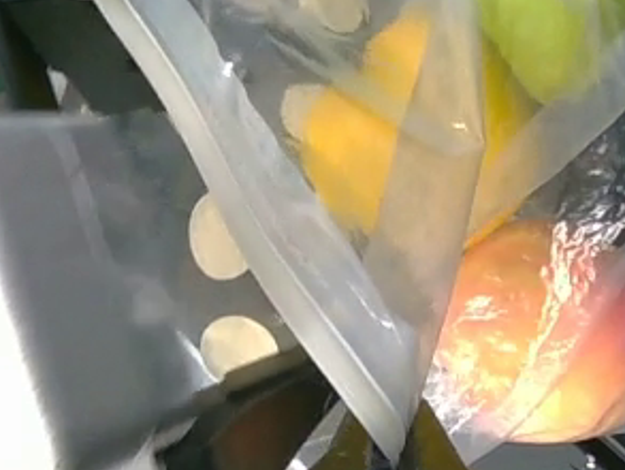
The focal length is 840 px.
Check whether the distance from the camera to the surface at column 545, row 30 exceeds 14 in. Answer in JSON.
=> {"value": false}
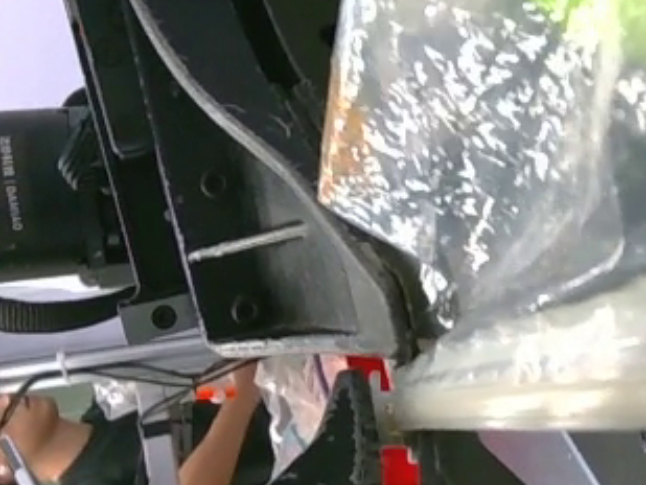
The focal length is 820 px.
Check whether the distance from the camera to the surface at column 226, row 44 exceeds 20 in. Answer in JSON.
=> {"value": false}
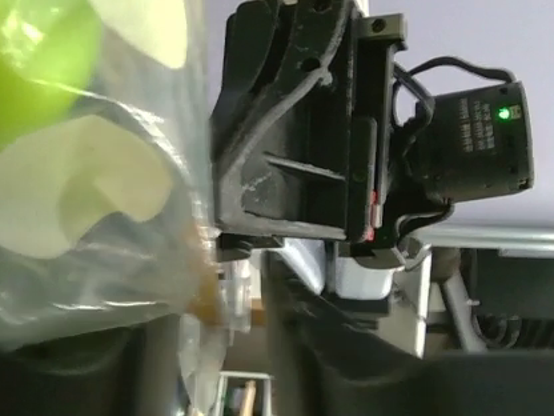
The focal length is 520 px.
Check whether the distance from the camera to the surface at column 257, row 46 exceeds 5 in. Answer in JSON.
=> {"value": true}
